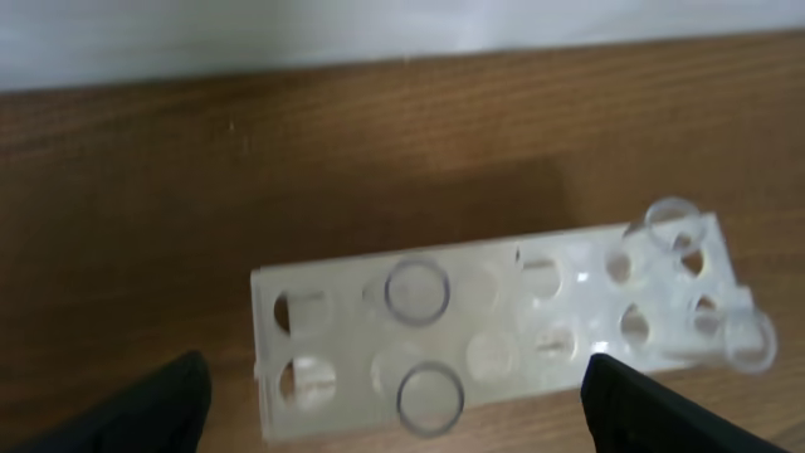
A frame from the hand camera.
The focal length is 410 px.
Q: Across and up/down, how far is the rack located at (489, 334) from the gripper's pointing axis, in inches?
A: Move the gripper 1.2 in right and 0.9 in down.
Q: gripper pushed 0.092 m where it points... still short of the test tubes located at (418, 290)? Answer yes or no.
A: no
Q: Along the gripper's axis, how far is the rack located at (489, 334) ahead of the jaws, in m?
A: Around 0.042 m forward.
